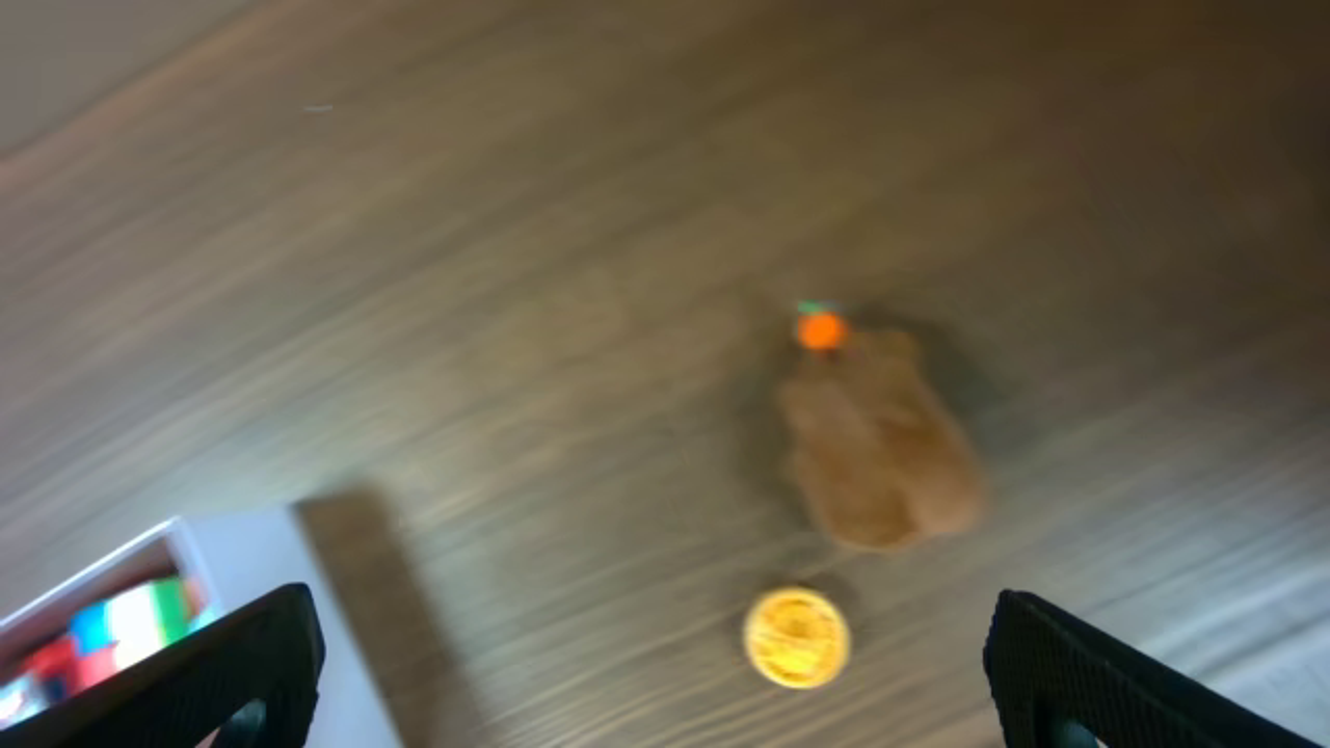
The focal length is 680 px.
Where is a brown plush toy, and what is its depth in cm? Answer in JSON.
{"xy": [884, 466], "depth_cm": 30.0}
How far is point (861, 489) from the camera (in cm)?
30.7
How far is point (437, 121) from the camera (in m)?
0.444
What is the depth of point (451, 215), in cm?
43.5
